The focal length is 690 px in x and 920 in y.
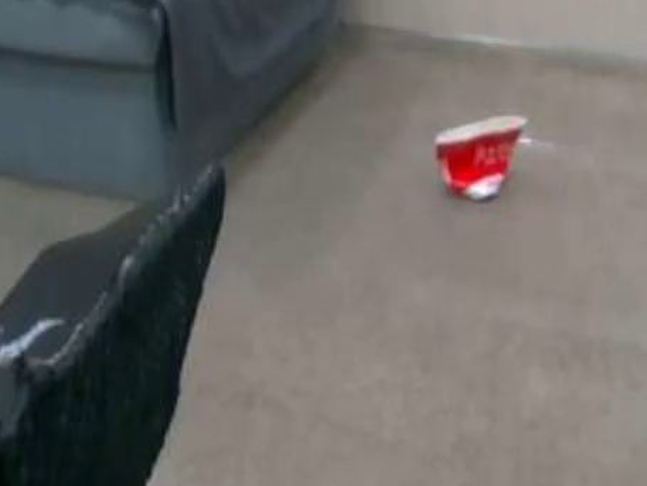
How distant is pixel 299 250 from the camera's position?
3.110ft

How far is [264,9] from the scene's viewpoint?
3.755ft

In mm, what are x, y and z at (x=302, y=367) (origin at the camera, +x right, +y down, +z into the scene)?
(-20, 100, 769)

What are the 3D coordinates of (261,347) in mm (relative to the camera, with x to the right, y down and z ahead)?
(-66, 86, 795)

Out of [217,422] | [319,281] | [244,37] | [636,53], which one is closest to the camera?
[217,422]

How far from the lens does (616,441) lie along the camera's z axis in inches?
26.61

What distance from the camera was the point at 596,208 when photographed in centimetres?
101.3

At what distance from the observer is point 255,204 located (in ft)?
3.400

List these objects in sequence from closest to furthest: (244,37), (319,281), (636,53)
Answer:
(319,281) < (244,37) < (636,53)

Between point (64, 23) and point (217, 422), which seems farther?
point (64, 23)

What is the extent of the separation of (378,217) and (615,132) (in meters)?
0.508

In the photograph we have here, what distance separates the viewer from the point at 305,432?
0.696 m

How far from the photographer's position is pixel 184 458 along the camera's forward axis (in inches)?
26.58

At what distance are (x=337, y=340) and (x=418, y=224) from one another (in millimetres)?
242

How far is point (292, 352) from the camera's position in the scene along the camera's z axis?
790mm

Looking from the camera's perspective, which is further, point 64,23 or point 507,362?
point 64,23

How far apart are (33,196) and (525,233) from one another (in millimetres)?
717

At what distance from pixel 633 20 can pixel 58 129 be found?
115.6 cm

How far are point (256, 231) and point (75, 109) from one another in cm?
29.2

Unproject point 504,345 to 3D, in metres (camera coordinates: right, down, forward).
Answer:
(0.211, 0.089, 0.792)

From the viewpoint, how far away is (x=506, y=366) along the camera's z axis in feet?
2.502

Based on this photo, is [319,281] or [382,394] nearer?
[382,394]

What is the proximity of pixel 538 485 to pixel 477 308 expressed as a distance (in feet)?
0.770
